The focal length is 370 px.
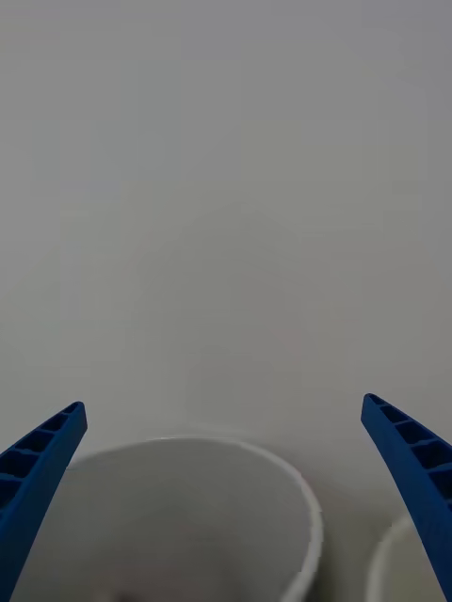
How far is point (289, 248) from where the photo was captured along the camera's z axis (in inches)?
10.87

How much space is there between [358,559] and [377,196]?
0.844 ft

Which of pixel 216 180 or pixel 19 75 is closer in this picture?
pixel 216 180

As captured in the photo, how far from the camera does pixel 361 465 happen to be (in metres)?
0.263

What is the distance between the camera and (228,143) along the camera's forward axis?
28.5 centimetres

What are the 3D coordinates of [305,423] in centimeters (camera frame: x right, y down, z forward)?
(6.0, 9.1, 27.5)

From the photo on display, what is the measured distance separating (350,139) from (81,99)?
237 millimetres

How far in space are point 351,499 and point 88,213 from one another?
316mm

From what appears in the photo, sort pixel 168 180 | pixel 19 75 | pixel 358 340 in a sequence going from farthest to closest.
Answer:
pixel 19 75, pixel 168 180, pixel 358 340

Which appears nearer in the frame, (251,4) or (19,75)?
(251,4)

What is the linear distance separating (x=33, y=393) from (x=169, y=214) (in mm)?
226

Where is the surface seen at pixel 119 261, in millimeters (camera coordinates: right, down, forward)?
(-92, -35, 322)

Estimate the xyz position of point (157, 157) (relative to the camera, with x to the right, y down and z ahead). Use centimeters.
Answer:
(-5.5, -11.9, 30.4)

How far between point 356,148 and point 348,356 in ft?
0.485

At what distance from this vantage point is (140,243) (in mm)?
314

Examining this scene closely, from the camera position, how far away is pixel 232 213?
0.289 m

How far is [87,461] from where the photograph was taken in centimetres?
29.6

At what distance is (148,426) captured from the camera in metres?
0.324

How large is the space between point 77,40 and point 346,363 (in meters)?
0.357

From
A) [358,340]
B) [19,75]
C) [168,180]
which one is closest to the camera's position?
[358,340]

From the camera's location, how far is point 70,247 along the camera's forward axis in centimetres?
34.1

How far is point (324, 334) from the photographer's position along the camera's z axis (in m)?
0.270

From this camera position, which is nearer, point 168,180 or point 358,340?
point 358,340
